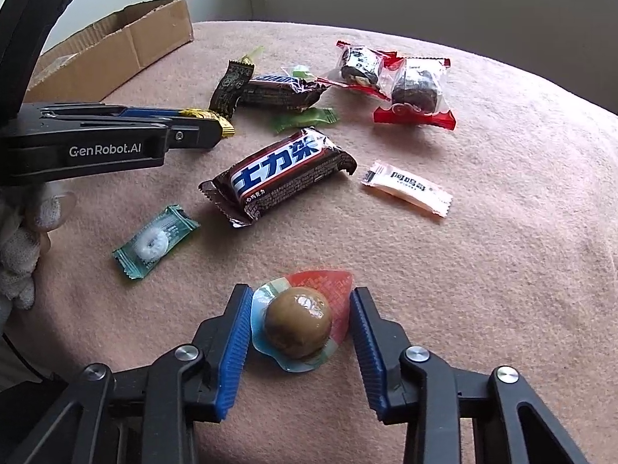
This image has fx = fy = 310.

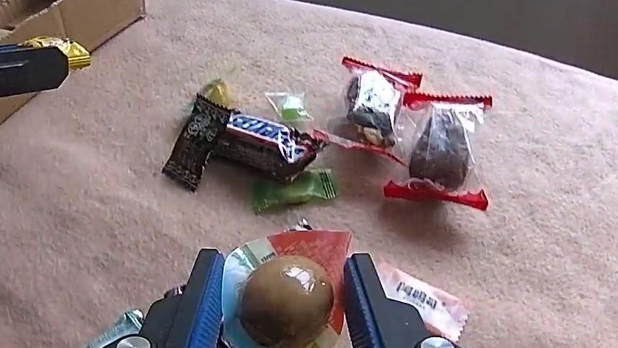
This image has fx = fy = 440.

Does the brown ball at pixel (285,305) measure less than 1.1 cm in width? no
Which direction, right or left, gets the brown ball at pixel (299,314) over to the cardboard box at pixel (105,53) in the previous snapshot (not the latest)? left
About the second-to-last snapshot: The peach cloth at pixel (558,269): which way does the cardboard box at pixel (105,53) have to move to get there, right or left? right
